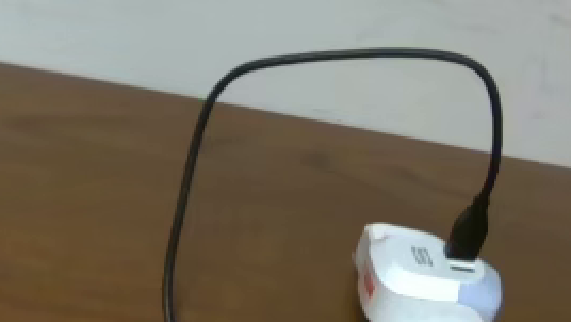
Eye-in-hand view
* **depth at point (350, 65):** 0.612 m
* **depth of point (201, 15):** 0.579 m
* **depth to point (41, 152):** 0.485 m
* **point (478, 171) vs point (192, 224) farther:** point (478, 171)
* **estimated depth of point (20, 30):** 0.574 m
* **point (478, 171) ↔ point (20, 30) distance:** 0.409 m
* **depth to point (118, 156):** 0.502 m
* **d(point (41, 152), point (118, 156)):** 0.054 m
